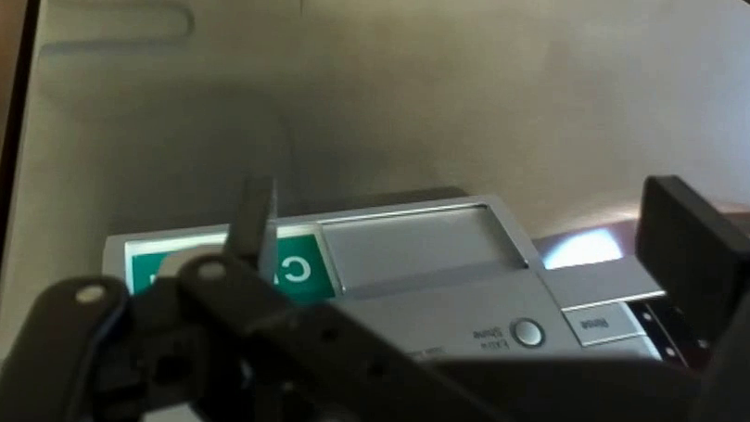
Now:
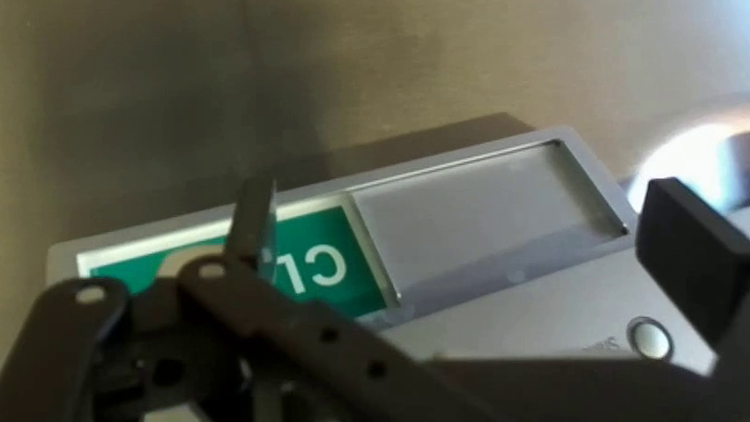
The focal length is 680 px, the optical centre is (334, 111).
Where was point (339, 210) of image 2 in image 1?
[312, 236]
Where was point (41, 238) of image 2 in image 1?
[101, 237]
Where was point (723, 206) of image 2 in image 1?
[620, 264]
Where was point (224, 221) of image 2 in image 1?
[227, 233]
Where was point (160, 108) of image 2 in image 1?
[194, 168]
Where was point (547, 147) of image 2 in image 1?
[477, 208]
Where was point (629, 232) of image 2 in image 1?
[529, 266]
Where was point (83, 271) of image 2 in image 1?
[127, 255]
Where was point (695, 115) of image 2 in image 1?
[611, 203]
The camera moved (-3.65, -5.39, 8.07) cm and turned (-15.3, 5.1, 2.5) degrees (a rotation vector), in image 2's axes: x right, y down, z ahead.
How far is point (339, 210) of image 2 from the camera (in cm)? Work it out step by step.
Match in image 1: (312, 236)
Lens distortion: small
With the camera's turn undone = (312, 236) rotated by (15.3, -5.1, -2.5) degrees = (253, 55)
Shift in y = 55 - 210 = -155 px
Pixels from centre = 55 - 111 = -56 px
Depth = (focal length * move down - pixels from centre * move ahead) / shift = (680 * (-5.39) - (-56) * 8.07) / (-155) = (-3665.2 - (-451.92)) / (-155) = -3213.28 / (-155) = 20.7 cm
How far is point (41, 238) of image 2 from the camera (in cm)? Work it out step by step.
Match in image 1: (101, 237)
Lens distortion: small
With the camera's turn undone = (101, 237) rotated by (15.3, -5.1, -2.5) degrees = (37, 67)
Shift in y = 67 - 238 = -171 px
Pixels from centre = 67 - 111 = -44 px
Depth = (focal length * move down - pixels from centre * move ahead) / shift = (680 * (-5.39) - (-44) * 8.07) / (-171) = (-3665.2 - (-355.08)) / (-171) = -3310.12 / (-171) = 19.4 cm
